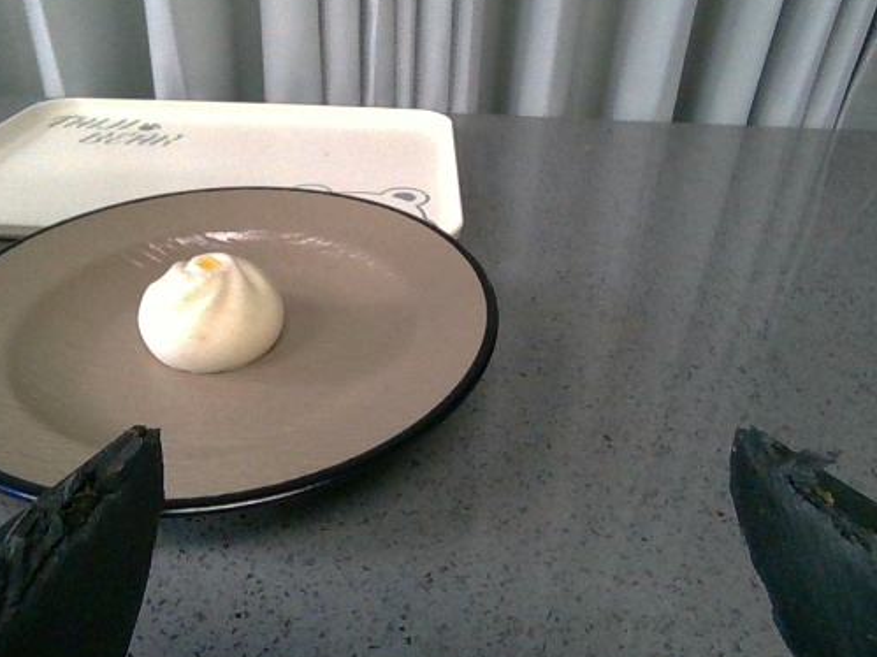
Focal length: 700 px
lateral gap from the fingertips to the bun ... Left 7.1 centimeters
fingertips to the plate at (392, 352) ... 18.6 centimeters
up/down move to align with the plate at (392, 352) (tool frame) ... Down 9.5 centimeters
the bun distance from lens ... 26.9 centimeters
